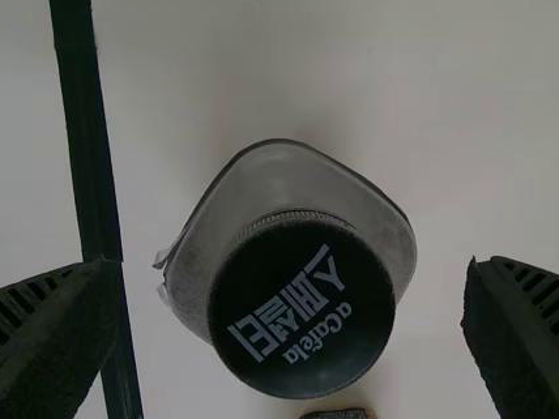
1. Is it the case that the spot at pixel (80,389) lies farther from the camera than the spot at pixel (408,366)? (Y/N)
N
2. Estimate the distance between the camera and the spot at pixel (345,403).
28 centimetres
3. 20 centimetres: is the spot at pixel (207,356) farther than that from the camera? (Y/N)
Y
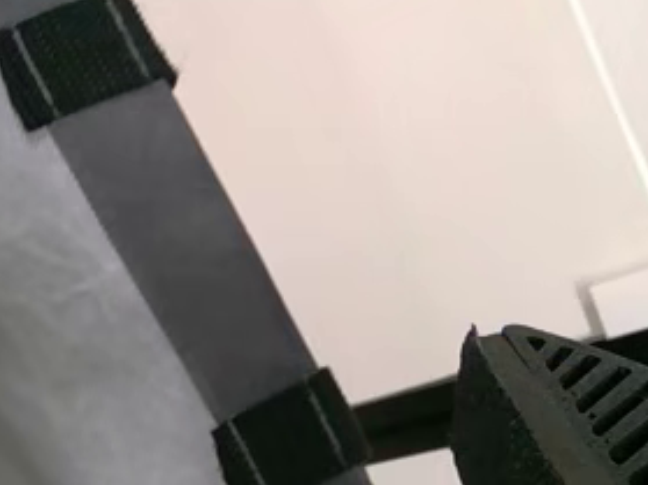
4. Is it the case that the spot at pixel (614,214) lies farther from the camera than the spot at pixel (391,425)? (Y/N)
N
5. Estimate the distance between the camera and the spot at pixel (333,256).
61 centimetres
6. 31 centimetres: is the spot at pixel (300,281) farther than that from the camera? (Y/N)
Y
